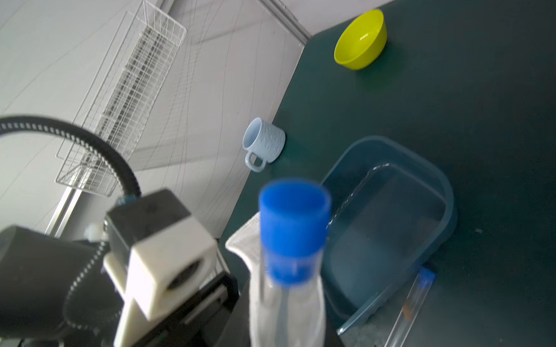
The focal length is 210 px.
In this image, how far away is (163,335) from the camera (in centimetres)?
12.1

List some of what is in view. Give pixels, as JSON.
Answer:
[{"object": "held test tube", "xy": [294, 231]}]

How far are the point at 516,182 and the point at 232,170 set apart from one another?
24.54 inches

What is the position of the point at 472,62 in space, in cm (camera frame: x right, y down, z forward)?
(28.0, -15.0, 30.7)

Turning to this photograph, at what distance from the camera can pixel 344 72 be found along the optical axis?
20.27 inches

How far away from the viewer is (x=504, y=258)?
220 millimetres

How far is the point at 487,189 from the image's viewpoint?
0.812ft

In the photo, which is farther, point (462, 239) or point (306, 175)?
point (306, 175)

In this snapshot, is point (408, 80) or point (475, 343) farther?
point (408, 80)

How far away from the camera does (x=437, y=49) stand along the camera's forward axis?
0.35 metres

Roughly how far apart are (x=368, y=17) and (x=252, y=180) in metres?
0.48

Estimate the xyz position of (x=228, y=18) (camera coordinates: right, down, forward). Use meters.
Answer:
(-0.145, -0.427, 0.614)

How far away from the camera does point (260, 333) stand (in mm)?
72

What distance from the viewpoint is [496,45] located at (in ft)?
0.95

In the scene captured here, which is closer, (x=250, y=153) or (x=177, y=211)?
(x=177, y=211)

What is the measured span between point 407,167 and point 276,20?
61.3cm

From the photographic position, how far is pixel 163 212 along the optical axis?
10.4 cm

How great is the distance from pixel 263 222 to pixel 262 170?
545 millimetres
